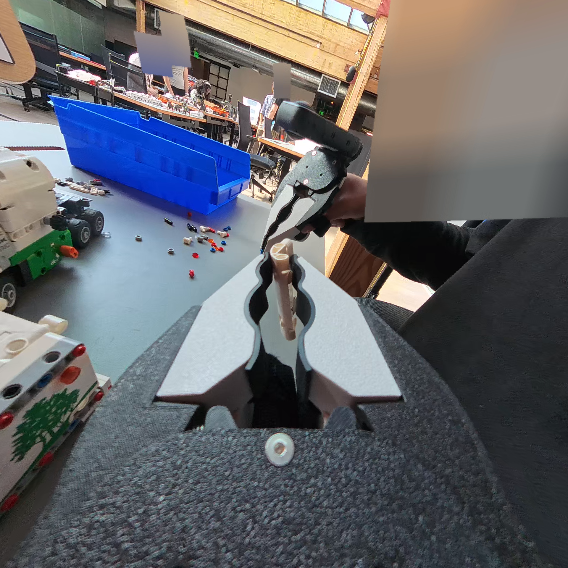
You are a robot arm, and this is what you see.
**distance from camera to pixel [537, 447] in centimetres? Round it. Just the number.**
14

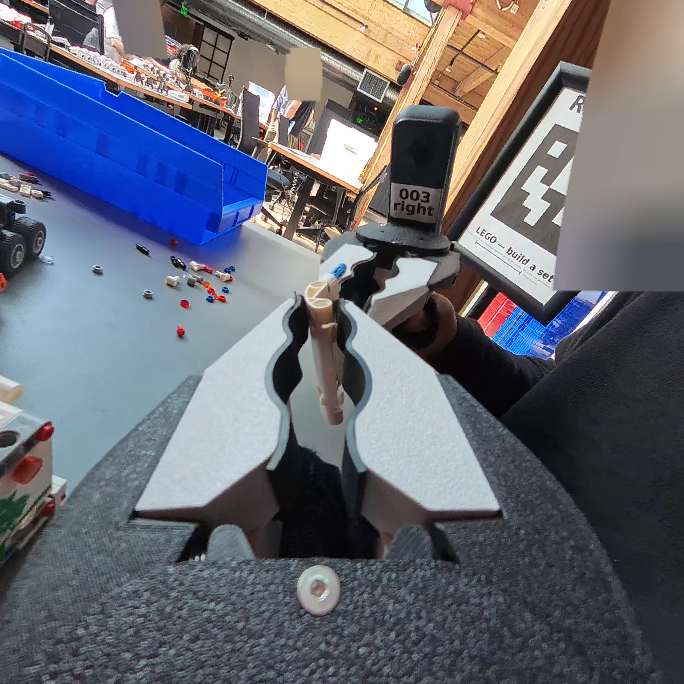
**distance from camera to pixel [334, 160] in centimetres? Round it. Just the number.**
384

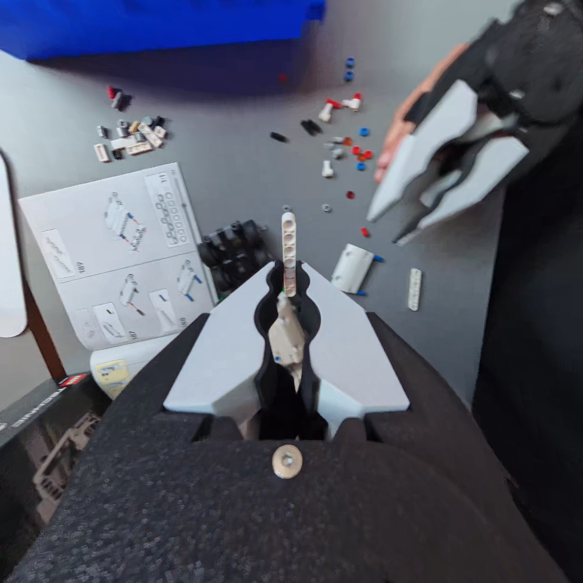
**distance from camera to pixel [550, 489] in centimetres? Round it. Just the number.**
26

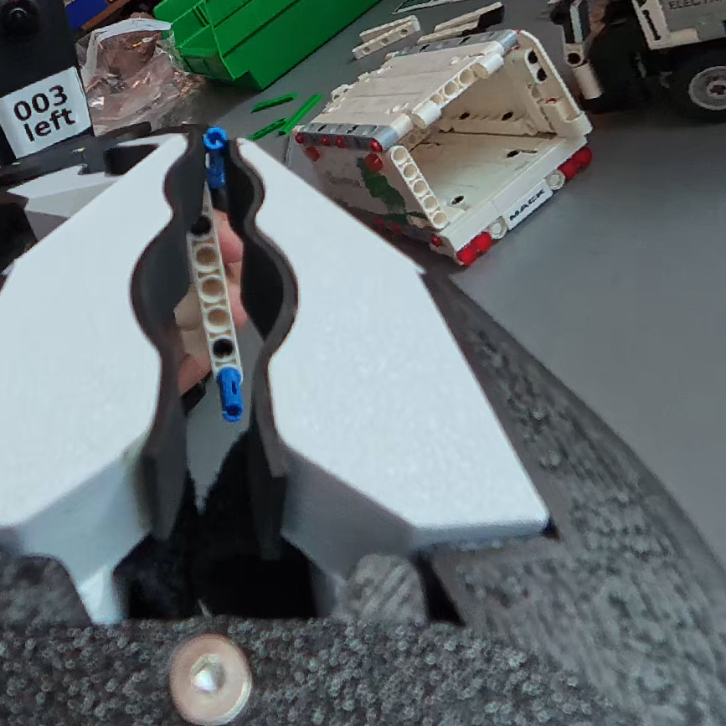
**distance from camera to pixel [6, 118] in centimetres? Round it. Just the number.**
25

